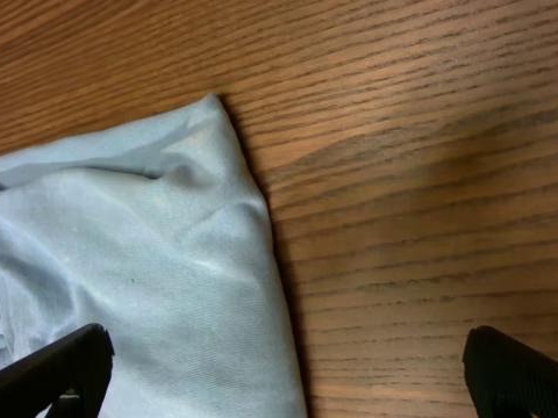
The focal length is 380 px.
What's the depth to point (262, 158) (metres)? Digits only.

0.177

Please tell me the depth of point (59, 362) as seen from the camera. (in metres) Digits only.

0.075

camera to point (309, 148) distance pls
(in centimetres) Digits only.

16.8

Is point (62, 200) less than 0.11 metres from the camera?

No.

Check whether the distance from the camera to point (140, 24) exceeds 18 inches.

No.

